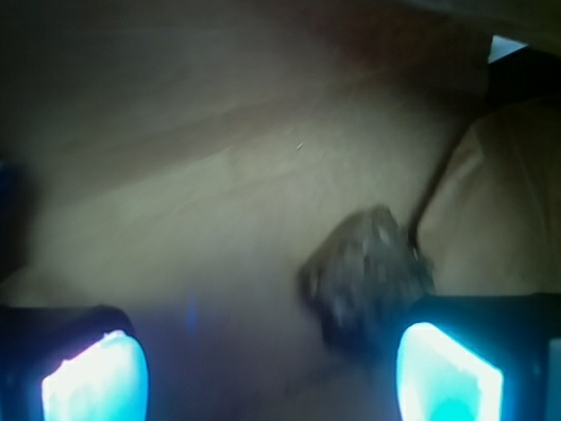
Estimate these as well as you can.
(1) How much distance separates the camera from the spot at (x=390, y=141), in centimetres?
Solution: 12 cm
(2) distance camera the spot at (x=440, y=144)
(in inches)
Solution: 5 in
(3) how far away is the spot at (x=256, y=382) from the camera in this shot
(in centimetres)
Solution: 10 cm
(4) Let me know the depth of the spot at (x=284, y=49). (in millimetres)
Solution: 98 mm
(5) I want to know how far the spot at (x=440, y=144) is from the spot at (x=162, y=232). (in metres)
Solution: 0.10 m
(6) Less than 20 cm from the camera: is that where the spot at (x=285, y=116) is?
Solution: yes
